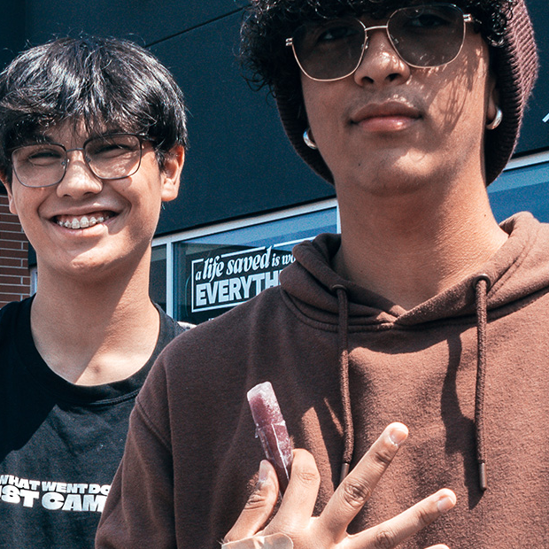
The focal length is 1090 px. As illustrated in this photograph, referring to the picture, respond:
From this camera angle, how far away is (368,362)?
1.56m

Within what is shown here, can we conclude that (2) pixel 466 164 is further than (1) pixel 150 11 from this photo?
No

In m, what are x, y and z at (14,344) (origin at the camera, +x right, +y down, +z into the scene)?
(-0.65, 0.17, 2.68)

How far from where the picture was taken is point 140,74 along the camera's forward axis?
2.78 m

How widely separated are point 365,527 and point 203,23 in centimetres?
686

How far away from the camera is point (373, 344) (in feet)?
5.20

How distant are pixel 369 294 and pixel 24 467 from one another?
3.84ft

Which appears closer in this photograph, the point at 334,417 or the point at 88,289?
the point at 334,417

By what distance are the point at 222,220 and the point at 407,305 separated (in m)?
6.24

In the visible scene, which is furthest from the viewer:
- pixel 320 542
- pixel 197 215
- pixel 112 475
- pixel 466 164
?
pixel 197 215

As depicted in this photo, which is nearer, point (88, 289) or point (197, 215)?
point (88, 289)

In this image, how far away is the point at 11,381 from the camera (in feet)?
8.53

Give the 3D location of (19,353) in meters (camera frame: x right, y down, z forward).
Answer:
(-0.62, 0.19, 2.65)

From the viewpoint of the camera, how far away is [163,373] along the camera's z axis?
5.53 ft

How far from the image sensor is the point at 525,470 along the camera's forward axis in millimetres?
1436

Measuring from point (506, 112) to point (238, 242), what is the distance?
6030 mm

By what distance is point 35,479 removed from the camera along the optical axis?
244cm

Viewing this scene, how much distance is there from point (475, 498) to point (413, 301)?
12.6 inches

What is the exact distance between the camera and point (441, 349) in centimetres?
154

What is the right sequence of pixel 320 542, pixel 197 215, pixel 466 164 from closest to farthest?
1. pixel 320 542
2. pixel 466 164
3. pixel 197 215

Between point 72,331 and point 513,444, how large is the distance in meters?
1.44

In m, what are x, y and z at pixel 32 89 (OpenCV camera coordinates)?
(-0.59, -0.45, 2.65)

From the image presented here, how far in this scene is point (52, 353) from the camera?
8.68 ft
